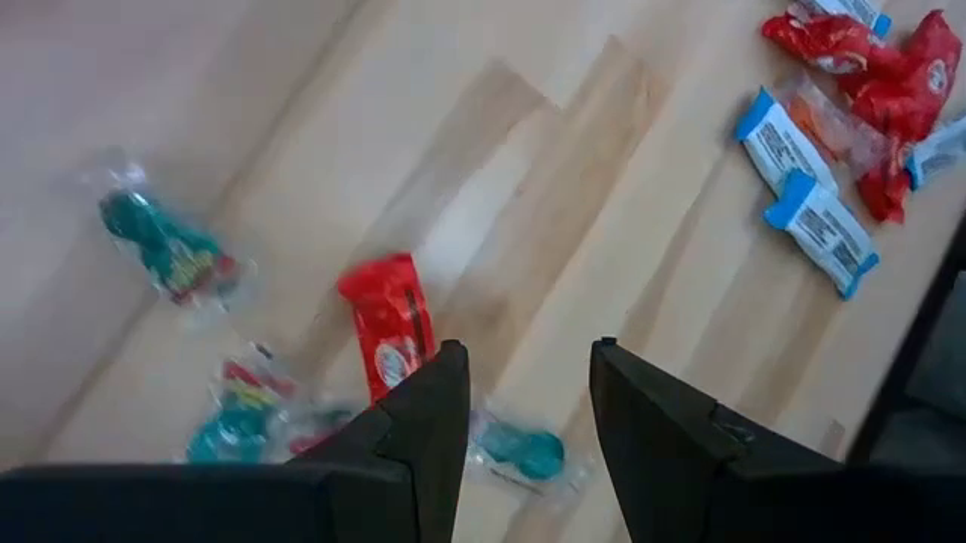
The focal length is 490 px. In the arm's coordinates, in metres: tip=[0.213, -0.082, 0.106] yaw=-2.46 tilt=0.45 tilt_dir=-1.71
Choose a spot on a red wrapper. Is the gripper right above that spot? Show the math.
Red wrapper: pixel (381, 288)
Spot straight below the gripper: (434, 311)
Error right in the image ≈ -0.021 m
Error up in the image ≈ 0.011 m
Image right, in the arm's axes = (cos(yaw), sin(yaw)) = (cos(-2.46), sin(-2.46)) = (-0.777, -0.630)
Image up, in the arm's axes = (-sin(yaw), cos(yaw)) = (0.630, -0.777)
Move = error right * image right + error up * image up = -0.021 * (-0.777, -0.630) + 0.011 * (0.630, -0.777) = (0.023, 0.005) m
New position = tip + move = (0.213, -0.082) + (0.023, 0.005) = (0.236, -0.077) m
Distance to move = sqrt(0.023^2 + 0.005^2) = 0.024 m
Lined up (within 0.02 m)? 0.024 >= 0.02, so no
